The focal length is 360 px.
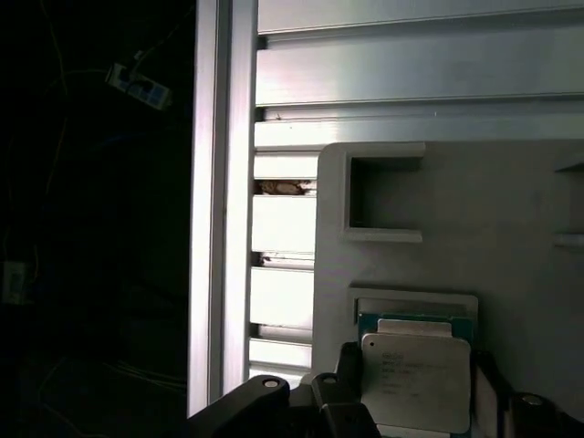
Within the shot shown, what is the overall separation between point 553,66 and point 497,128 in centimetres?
3.6

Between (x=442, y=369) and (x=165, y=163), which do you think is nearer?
(x=442, y=369)

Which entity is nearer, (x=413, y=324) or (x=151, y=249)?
(x=413, y=324)

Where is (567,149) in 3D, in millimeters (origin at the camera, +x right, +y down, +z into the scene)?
(123, -34, 159)

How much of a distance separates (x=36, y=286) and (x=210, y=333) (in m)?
1.324

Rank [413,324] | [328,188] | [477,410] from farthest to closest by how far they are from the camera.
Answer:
1. [328,188]
2. [413,324]
3. [477,410]

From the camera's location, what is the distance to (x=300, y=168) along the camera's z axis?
0.192m

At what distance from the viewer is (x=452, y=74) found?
0.572 feet

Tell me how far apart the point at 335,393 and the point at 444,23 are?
17.5 cm

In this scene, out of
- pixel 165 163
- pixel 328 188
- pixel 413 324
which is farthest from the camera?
pixel 165 163

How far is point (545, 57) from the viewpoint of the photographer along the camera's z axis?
0.165 m

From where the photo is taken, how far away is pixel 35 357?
4.026 ft

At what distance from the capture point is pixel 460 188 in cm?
16.8

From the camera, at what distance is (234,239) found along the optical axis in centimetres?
19.9

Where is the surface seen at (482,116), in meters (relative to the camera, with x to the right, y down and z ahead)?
(0.092, -0.052, 0.172)

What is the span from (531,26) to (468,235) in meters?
0.102

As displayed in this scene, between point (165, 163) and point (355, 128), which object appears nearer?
point (355, 128)

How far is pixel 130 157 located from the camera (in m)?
1.133

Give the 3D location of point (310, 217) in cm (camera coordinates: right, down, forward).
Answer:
(1.1, -0.4, 19.1)

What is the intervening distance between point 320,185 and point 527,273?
0.103 meters

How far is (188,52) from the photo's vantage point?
108.8 centimetres

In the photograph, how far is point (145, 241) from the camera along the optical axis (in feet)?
3.681

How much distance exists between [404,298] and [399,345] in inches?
0.93
